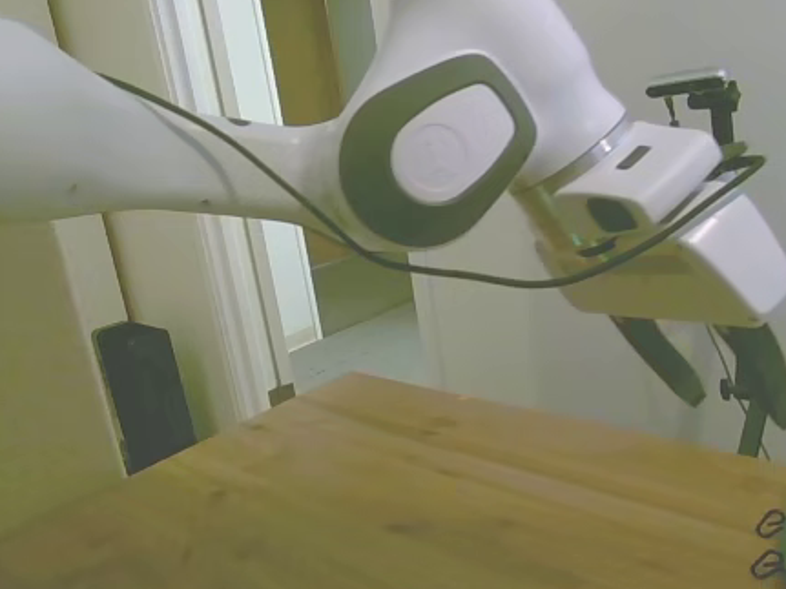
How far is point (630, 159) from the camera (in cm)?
40.0
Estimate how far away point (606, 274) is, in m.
0.482
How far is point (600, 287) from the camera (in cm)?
50.0
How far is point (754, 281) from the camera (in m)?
0.380
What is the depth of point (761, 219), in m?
0.385
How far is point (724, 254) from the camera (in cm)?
37.6
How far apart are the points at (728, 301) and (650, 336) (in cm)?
13.5
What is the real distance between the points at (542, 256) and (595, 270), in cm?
5.8
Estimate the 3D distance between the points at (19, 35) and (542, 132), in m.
0.261
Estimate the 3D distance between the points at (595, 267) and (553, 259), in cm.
4.6
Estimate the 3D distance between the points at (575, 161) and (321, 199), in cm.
15.3
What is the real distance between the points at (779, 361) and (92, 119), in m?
0.416
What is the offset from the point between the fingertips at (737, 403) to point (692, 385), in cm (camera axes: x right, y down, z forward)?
-2.1, -0.8, 3.5
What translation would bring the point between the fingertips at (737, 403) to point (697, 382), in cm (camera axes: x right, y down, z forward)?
-1.6, -1.1, 3.6
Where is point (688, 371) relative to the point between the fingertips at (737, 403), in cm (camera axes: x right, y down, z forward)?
-2.4, -1.9, 3.3
